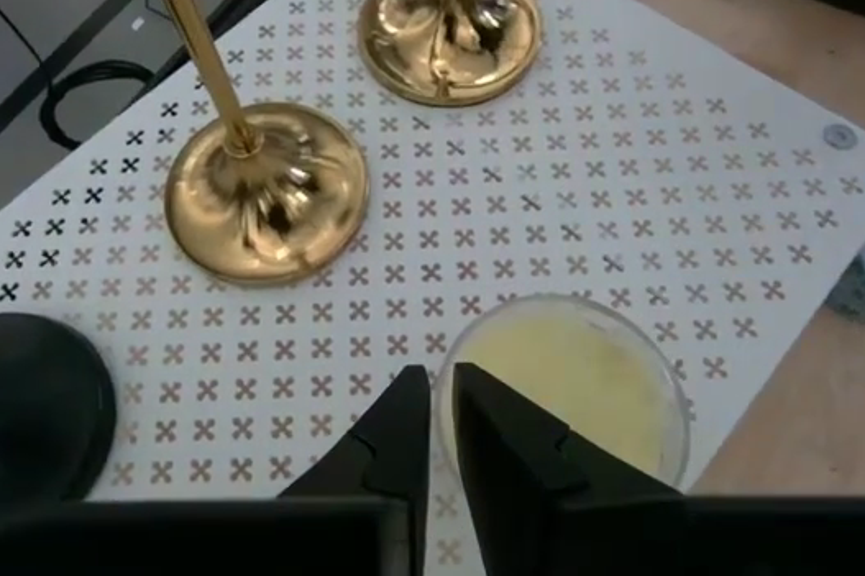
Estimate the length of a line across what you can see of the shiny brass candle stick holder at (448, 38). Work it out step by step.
Physical size ≈ 6.4 cm
Opposite edges: (360, 47), (539, 47)
Size in pixels = 539 - 360 = 179 px
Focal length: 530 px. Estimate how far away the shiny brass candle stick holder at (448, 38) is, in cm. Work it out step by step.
Distance = focal length × physical size / size in pixels = 530 × 6.4 / 179 = 18.9 cm
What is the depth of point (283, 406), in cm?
15.3
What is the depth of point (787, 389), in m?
0.277
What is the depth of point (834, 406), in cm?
27.3
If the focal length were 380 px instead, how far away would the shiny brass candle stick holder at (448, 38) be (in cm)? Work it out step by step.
Distance = focal length × physical size / size in pixels = 380 × 6.4 / 179 = 13.6 cm
